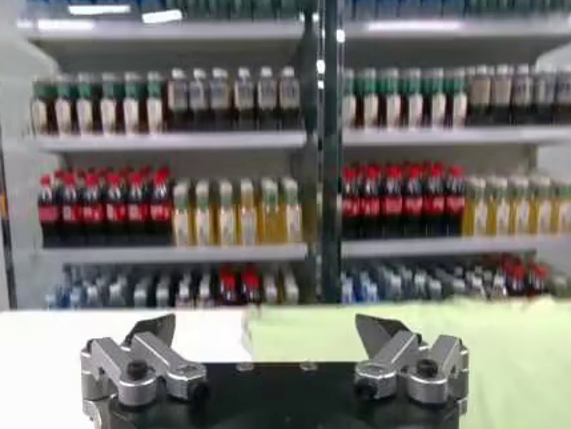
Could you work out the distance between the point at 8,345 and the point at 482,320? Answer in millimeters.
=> 563
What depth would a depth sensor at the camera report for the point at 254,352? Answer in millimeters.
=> 481
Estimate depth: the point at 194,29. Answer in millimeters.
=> 1076
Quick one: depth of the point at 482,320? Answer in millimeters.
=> 546
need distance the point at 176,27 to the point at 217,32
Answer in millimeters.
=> 103
